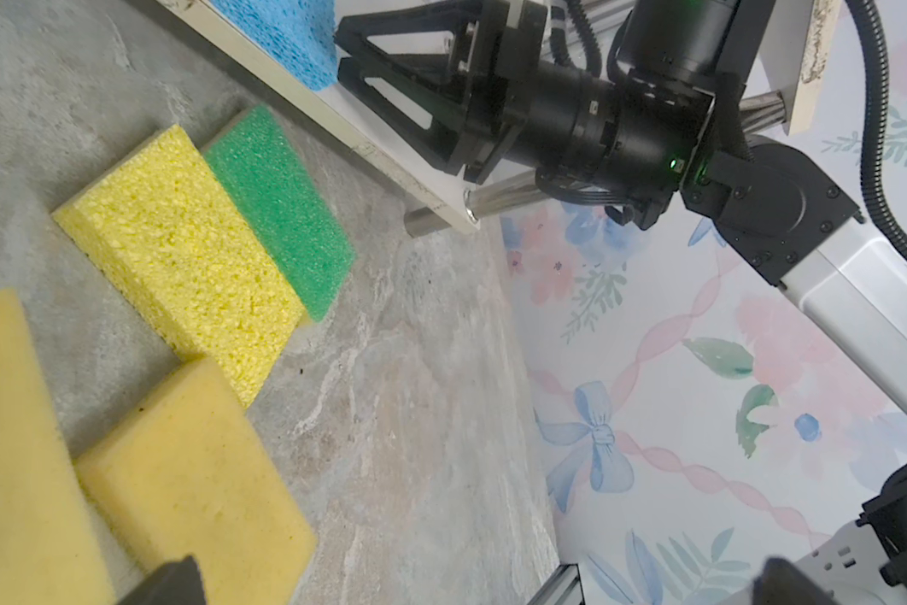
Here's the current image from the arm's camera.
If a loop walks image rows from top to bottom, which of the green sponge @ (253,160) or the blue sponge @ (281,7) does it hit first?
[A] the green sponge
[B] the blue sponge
B
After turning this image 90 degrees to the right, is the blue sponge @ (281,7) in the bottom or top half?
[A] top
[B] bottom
A
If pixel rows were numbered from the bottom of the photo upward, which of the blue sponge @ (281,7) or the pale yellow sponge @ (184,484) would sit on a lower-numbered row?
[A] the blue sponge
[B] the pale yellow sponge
B
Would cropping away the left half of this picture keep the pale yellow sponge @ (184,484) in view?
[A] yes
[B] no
B
